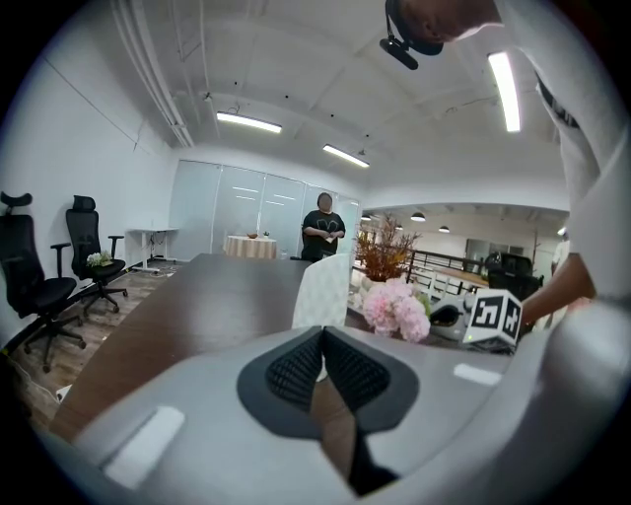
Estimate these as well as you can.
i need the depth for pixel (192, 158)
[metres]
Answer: 2.45 m
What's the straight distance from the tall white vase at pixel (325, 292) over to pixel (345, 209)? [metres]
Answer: 4.72 m
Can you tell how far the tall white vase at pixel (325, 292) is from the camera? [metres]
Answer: 0.17 m
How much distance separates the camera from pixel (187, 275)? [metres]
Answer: 0.48 m
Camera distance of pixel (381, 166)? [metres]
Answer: 4.21 m
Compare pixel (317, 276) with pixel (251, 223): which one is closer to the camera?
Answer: Pixel (317, 276)
